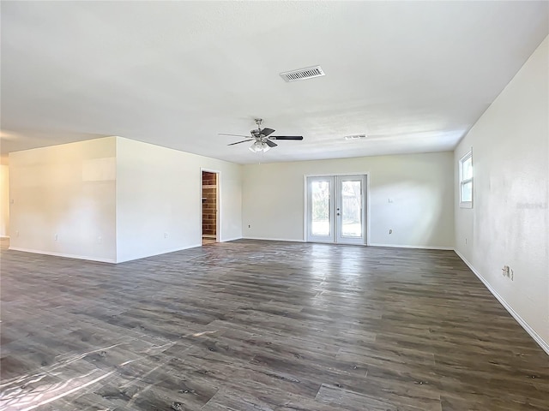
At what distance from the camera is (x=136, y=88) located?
337 cm

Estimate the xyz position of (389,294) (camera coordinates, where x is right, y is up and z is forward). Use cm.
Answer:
(156, -121, 386)

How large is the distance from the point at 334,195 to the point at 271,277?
15.5 ft

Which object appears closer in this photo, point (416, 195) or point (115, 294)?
point (115, 294)

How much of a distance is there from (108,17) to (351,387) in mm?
3128

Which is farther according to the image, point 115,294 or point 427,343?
point 115,294

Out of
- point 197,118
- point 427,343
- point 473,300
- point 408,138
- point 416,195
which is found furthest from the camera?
point 416,195

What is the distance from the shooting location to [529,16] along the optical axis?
2.10m

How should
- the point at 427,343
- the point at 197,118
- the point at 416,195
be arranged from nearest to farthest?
the point at 427,343 < the point at 197,118 < the point at 416,195

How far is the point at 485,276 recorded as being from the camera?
14.1ft

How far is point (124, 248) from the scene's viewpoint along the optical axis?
6027 mm

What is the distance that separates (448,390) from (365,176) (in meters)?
7.06

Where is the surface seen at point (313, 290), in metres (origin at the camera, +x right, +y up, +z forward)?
(0.56, -1.22, 4.07)

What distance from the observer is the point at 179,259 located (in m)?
6.36

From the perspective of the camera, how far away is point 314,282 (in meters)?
4.47

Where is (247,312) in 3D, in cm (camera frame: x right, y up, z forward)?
(-31, -123, 326)

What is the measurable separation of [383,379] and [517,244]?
7.18 feet

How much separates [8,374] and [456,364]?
334 centimetres

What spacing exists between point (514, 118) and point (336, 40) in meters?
2.27

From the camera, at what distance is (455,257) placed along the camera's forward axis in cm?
650

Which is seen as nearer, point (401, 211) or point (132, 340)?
point (132, 340)

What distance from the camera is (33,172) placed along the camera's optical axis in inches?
285

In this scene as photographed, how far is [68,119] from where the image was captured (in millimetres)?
4641
